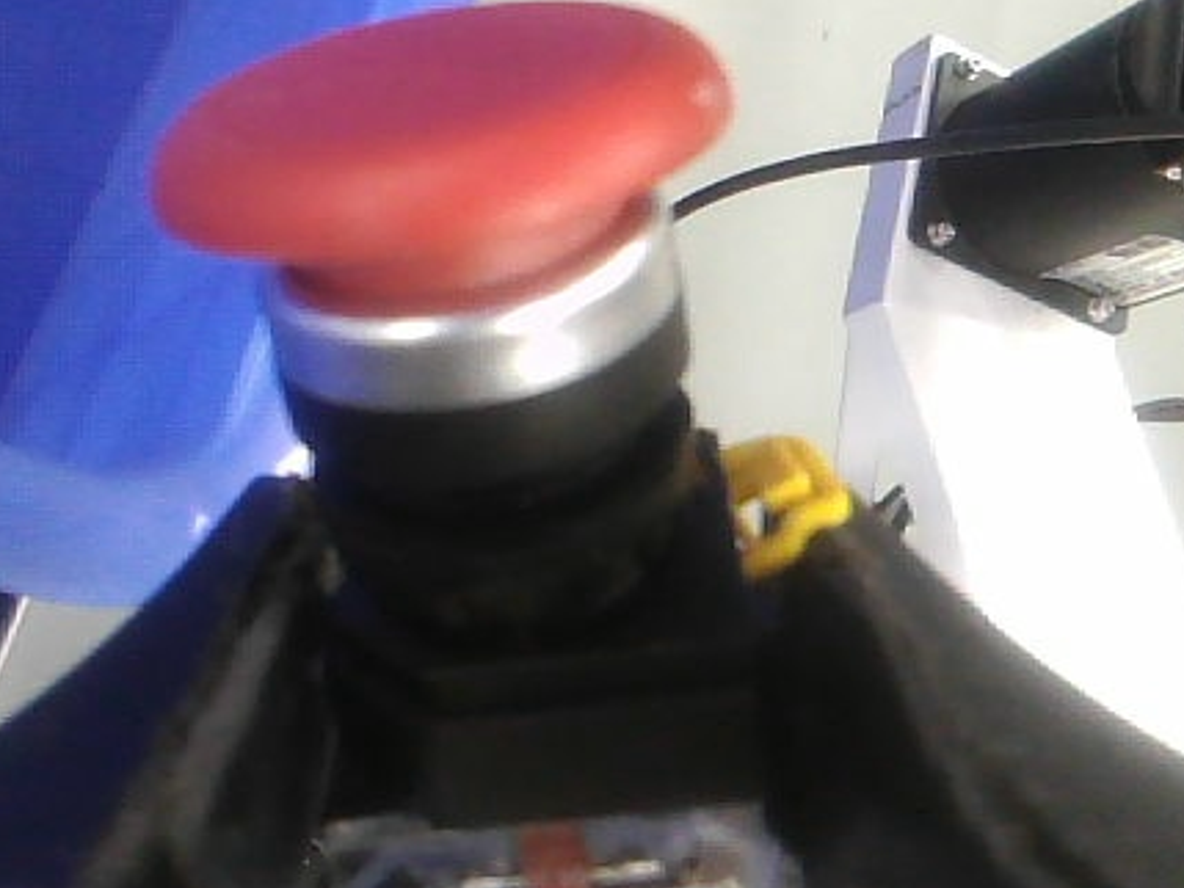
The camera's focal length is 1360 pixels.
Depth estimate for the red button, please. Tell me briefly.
The camera is 82 millimetres from the red button.
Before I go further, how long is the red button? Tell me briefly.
My estimate is 38 millimetres.
